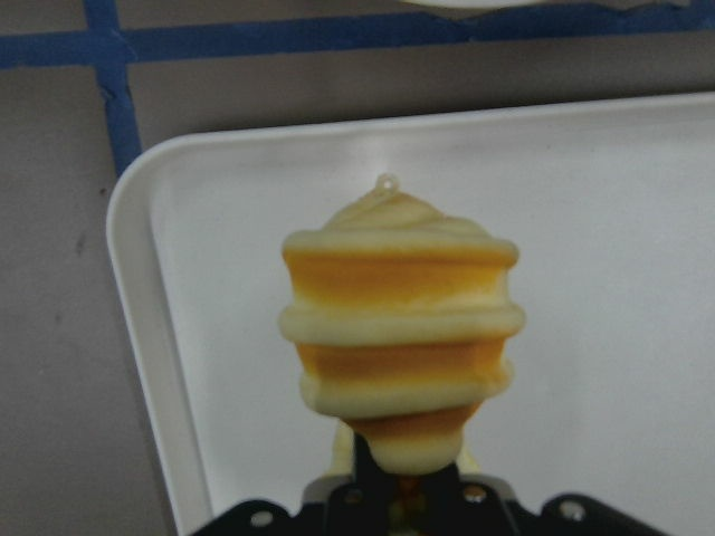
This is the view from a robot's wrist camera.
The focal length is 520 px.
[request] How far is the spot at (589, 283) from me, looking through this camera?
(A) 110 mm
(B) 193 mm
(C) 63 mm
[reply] (B)
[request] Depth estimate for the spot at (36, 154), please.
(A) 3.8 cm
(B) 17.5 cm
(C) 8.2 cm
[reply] (B)
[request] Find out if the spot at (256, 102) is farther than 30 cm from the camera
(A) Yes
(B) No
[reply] (B)
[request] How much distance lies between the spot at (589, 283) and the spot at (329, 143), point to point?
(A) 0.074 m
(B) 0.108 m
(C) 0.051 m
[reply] (B)
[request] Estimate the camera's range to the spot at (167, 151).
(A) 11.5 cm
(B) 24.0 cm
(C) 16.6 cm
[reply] (C)
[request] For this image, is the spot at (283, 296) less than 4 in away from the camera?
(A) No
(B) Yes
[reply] (A)
